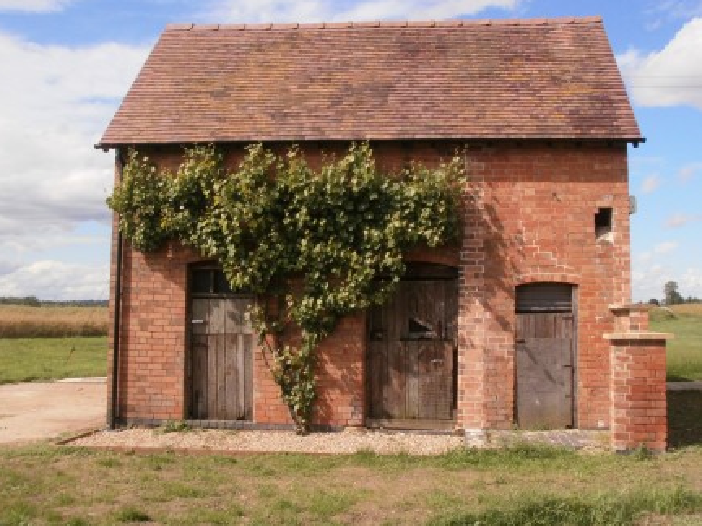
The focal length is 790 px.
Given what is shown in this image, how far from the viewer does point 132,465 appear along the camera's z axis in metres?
9.96

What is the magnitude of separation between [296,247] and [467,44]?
16.9 ft

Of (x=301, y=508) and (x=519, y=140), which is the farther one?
(x=519, y=140)

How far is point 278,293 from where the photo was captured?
40.3ft

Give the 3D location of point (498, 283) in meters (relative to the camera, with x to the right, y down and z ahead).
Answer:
(2.23, 0.30, 11.96)

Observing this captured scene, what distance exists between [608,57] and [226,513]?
32.7 ft

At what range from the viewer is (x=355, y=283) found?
11.7 m

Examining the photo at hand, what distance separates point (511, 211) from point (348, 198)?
252 centimetres

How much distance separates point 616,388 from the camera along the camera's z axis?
10187 mm

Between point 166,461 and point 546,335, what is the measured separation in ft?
18.8

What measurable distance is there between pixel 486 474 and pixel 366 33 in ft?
28.5

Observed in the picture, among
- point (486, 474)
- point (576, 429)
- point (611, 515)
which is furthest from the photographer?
point (576, 429)

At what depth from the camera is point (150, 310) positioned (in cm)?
1271

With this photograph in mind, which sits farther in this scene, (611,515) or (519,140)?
(519,140)

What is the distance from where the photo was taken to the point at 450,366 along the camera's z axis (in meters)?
12.2

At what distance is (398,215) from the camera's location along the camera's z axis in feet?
38.2

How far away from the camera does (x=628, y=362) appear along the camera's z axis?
33.3ft

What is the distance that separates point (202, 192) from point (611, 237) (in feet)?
20.6

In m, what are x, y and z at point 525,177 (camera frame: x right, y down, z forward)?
(2.70, -1.32, 12.12)

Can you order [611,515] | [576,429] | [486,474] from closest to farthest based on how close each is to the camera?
[611,515], [486,474], [576,429]

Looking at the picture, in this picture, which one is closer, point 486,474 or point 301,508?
point 301,508

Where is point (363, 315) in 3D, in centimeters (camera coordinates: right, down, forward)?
(19, 80, 1215)

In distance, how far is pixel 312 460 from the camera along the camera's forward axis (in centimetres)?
1029
